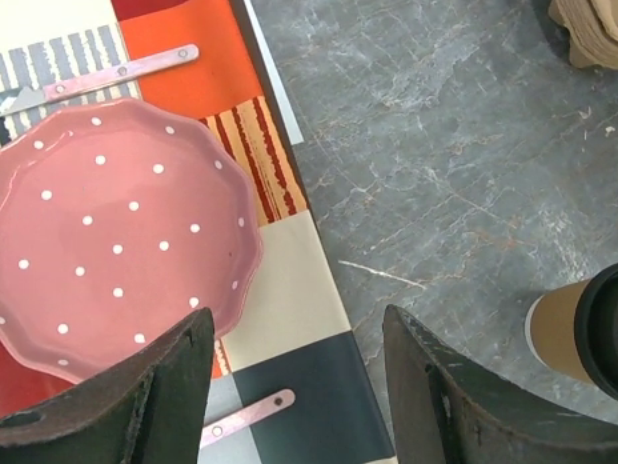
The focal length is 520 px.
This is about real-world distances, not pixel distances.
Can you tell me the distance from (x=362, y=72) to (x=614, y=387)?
281mm

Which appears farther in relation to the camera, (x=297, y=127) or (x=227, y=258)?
(x=297, y=127)

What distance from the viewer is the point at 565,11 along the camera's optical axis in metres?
0.398

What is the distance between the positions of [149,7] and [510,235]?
1.080 ft

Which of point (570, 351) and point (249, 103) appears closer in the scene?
point (570, 351)

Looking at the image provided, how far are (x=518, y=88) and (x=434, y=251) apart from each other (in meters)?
0.156

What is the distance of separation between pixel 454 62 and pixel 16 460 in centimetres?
44.0

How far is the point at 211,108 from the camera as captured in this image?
395 millimetres

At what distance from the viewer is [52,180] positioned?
363mm

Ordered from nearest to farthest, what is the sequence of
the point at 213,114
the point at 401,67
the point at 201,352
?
1. the point at 201,352
2. the point at 213,114
3. the point at 401,67

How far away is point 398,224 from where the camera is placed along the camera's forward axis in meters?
0.401

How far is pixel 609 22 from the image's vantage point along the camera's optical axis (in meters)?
0.370

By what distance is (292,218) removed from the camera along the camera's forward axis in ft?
1.260

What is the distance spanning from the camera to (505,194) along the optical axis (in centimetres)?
41.6

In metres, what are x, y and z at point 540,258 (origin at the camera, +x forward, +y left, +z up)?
(0.410, -0.181, -0.021)

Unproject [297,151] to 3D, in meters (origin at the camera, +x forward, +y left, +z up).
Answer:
(0.401, 0.009, 0.061)

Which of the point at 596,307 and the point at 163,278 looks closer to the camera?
the point at 596,307

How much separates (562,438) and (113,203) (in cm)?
35.1

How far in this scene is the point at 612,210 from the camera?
0.425 meters

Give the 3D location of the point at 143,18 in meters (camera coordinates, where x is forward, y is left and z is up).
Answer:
(0.399, 0.126, 0.162)

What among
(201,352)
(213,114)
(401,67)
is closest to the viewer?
(201,352)

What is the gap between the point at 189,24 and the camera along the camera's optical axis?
40.1 centimetres
